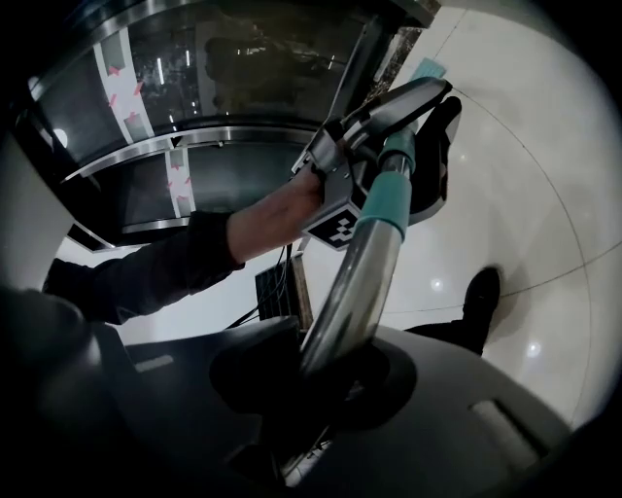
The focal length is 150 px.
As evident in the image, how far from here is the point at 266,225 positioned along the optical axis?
0.19 meters

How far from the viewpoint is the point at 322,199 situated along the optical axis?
0.17 m

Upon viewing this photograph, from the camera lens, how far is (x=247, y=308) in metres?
2.81

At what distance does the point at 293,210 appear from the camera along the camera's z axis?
7.02 inches

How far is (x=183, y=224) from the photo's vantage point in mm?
1283
